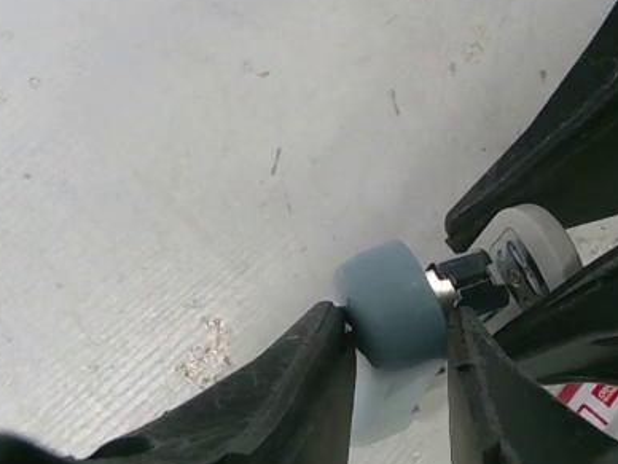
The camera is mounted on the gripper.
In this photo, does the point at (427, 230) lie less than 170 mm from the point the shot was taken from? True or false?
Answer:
false
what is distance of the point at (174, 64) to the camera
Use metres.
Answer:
0.308 m, roughly.
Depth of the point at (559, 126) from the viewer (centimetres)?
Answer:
About 14.7 cm from the camera.
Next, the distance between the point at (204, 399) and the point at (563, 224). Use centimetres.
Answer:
Just about 11.5 cm.
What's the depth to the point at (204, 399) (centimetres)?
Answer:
Depth: 9.4 cm.
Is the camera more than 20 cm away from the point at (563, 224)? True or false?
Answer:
false
